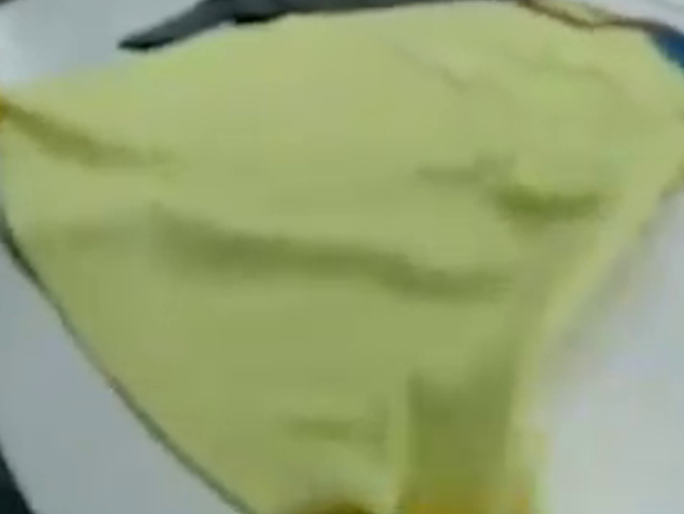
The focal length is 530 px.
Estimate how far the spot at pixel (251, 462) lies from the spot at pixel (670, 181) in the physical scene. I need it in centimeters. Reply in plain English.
Roughly 19.3 cm in a straight line.
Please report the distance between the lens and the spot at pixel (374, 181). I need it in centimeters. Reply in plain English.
Somewhere near 20.1 cm.
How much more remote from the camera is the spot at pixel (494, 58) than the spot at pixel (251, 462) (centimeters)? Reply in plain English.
15.0 cm farther.
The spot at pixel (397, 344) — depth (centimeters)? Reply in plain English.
Roughly 14.6 cm.
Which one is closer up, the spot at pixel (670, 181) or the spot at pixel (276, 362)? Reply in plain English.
The spot at pixel (276, 362) is in front.
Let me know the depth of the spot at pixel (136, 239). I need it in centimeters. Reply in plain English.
20.7 cm, roughly.
